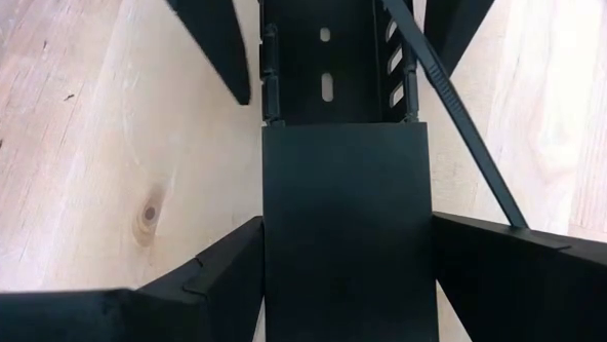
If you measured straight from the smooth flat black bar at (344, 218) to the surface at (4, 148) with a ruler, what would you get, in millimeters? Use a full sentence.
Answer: The distance from the smooth flat black bar at (344, 218) to the surface at (4, 148) is 155mm.
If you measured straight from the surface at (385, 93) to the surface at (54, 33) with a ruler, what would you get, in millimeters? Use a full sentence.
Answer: The distance from the surface at (385, 93) to the surface at (54, 33) is 150mm.
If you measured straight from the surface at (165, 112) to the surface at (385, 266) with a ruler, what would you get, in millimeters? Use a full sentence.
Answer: The distance from the surface at (165, 112) to the surface at (385, 266) is 115mm.
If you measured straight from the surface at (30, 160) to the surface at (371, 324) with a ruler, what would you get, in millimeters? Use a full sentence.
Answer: The distance from the surface at (30, 160) to the surface at (371, 324) is 158mm.
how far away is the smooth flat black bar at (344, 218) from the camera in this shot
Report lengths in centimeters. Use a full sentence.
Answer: In this image, the depth of the smooth flat black bar at (344, 218) is roughly 9.3cm.
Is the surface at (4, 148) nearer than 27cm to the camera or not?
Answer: yes
